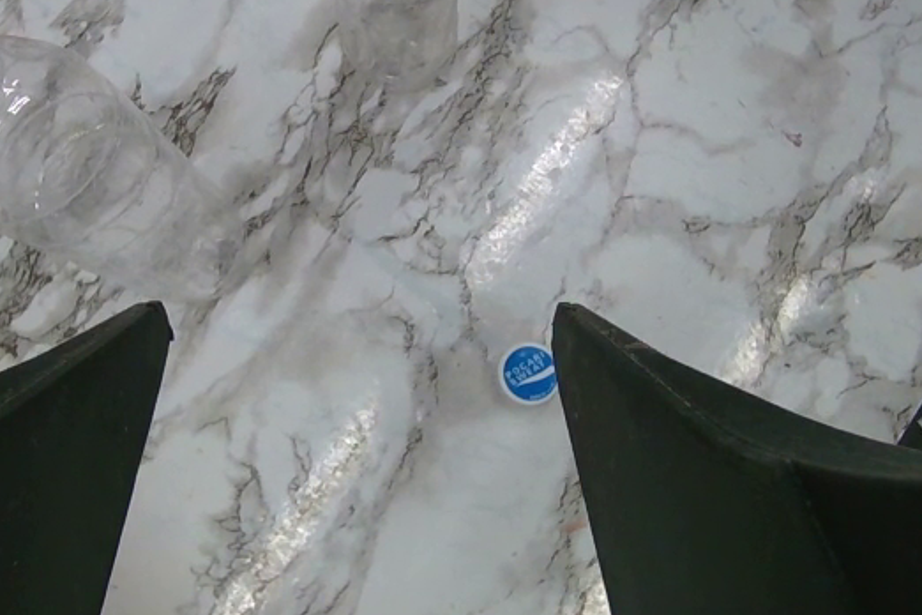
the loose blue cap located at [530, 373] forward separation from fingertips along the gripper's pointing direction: 2.8 in.
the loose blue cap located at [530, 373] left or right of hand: Right.
